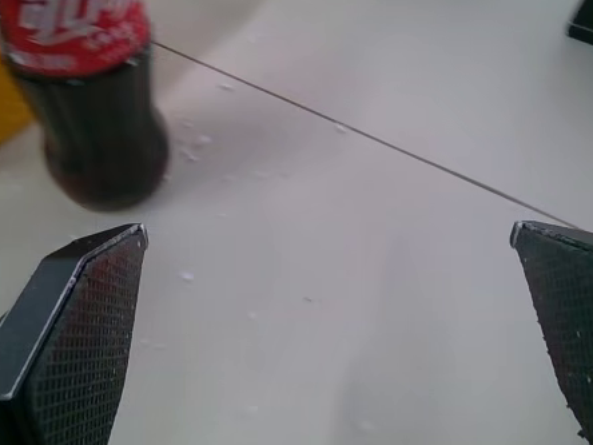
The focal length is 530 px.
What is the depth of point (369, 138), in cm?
28.1
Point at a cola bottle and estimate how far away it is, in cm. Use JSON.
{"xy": [63, 0], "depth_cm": 16.1}
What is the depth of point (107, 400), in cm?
7.9
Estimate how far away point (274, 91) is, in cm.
30.0
